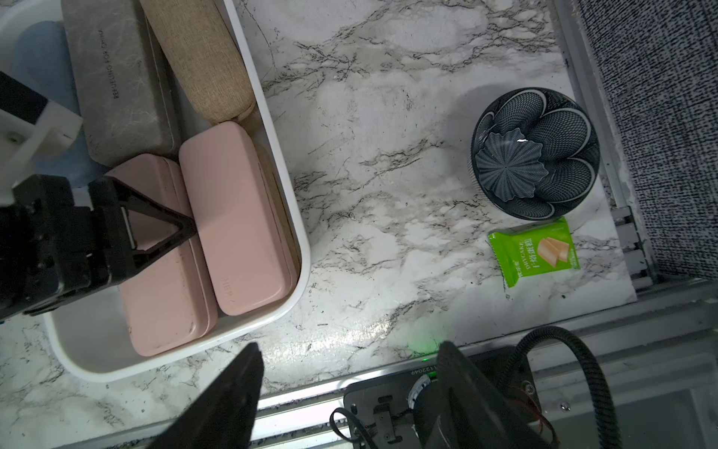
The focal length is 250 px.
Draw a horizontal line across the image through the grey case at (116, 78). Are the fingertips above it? no
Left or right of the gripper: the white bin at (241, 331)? left
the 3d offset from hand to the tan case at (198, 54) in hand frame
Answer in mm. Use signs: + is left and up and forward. [146, 112, 211]
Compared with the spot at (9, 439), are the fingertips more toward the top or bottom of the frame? top
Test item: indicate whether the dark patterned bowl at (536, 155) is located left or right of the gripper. right
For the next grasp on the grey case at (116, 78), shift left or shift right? left
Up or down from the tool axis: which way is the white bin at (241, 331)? down
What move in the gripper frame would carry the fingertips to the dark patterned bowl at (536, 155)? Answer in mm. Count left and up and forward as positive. [-197, 25, 209]
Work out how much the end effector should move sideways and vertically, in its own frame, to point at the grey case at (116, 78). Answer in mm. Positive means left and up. [228, 93]
